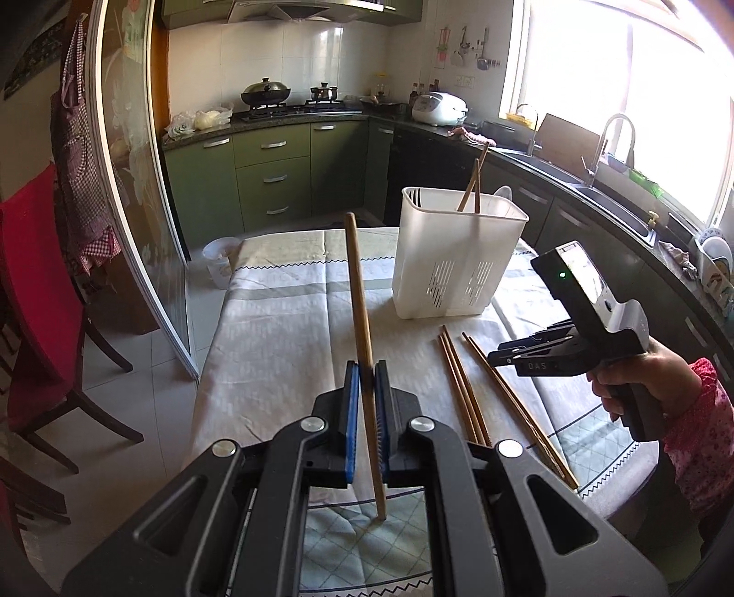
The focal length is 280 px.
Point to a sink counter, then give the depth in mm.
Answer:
[596,193], 877 mm

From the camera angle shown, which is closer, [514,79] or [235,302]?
[235,302]

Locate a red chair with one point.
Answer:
(41,321)

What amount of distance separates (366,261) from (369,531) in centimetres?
37.3

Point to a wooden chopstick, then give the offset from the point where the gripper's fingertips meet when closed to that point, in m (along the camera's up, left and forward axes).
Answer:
(359, 299), offset (0.036, 0.002, 0.002)

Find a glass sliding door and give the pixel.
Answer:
(133, 197)

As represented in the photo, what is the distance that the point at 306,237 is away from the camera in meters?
0.50

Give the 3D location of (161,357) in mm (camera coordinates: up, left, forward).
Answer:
(-260, 951, 1048)

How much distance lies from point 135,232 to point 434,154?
129.3cm

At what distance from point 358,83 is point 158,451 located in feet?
8.68

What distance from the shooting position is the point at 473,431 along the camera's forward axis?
24.9cm

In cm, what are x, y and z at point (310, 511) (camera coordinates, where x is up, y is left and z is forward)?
(-18.0, 4.7, 18.9)

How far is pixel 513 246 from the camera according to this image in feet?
0.96

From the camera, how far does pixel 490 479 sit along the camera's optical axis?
2.37 inches

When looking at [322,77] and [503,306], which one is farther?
[322,77]

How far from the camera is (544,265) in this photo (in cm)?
19.4

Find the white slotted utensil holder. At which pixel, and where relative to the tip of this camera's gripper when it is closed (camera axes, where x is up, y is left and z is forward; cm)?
(456, 256), offset (8.3, -10.0, 16.6)

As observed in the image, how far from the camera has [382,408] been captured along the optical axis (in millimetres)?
90

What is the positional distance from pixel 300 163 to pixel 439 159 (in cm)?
84.4

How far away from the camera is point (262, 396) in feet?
0.88

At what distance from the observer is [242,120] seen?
133.8cm
